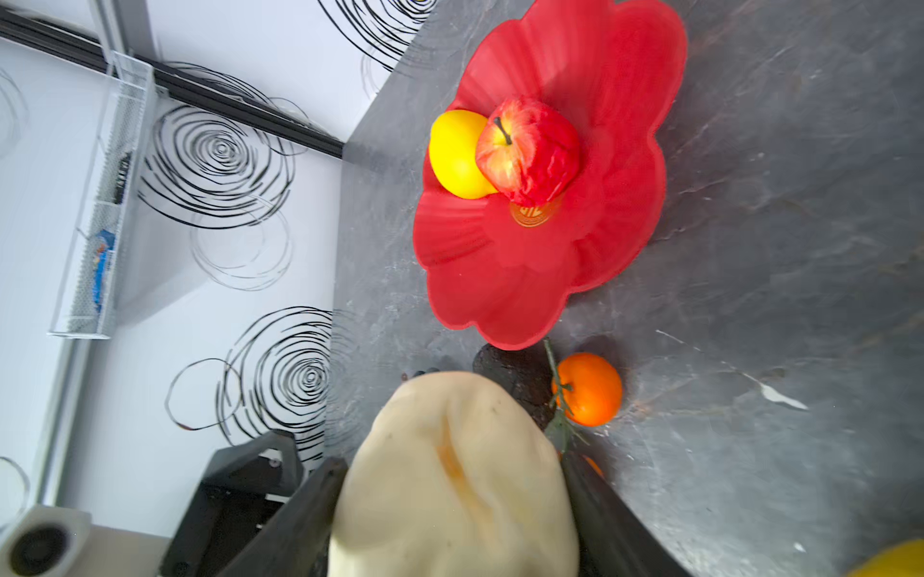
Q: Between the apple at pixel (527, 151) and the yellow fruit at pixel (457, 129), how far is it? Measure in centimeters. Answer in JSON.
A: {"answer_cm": 9.1}
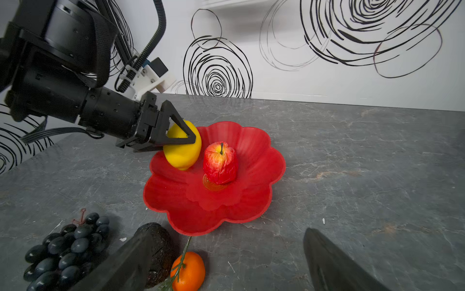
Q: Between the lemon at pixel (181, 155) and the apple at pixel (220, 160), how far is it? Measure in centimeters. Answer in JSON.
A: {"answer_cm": 6.9}
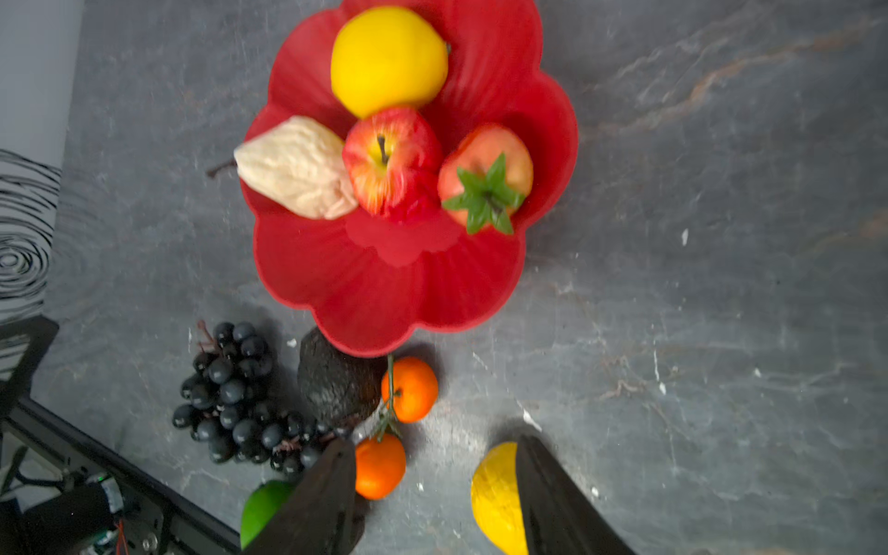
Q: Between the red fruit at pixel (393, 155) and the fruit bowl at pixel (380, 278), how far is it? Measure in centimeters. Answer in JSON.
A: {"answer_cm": 9.7}
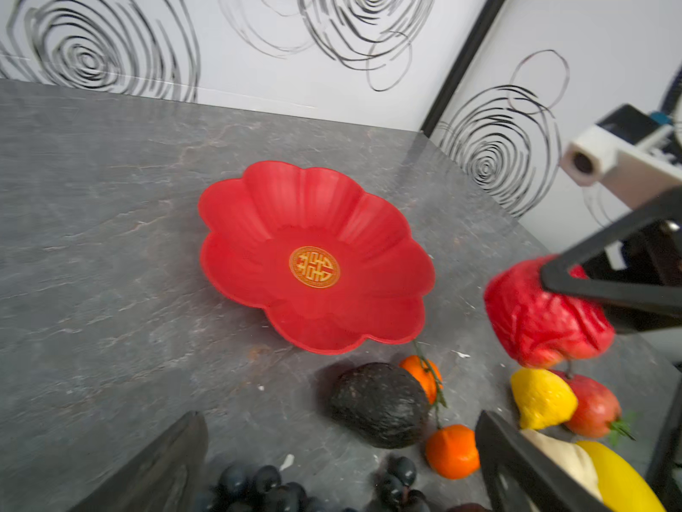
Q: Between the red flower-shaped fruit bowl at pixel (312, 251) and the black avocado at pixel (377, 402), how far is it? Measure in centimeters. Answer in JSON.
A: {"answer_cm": 19.0}
